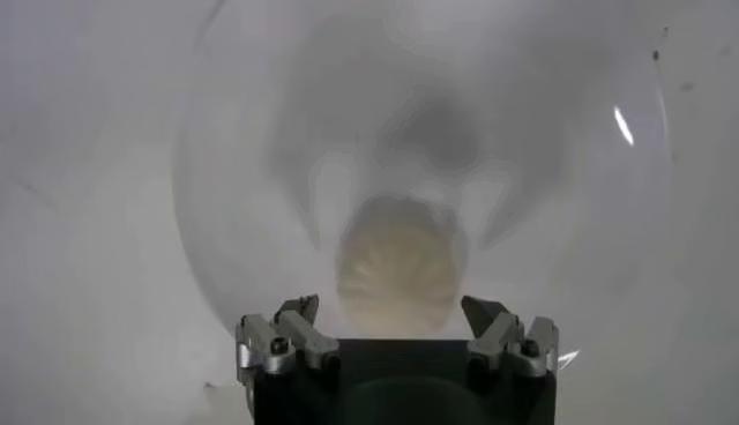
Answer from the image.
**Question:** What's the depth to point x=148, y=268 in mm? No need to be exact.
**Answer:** 258 mm.

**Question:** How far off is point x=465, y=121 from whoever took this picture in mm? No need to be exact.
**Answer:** 247 mm.

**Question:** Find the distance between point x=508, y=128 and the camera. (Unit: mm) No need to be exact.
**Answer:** 249 mm.

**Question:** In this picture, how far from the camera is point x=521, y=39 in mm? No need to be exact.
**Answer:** 238 mm.

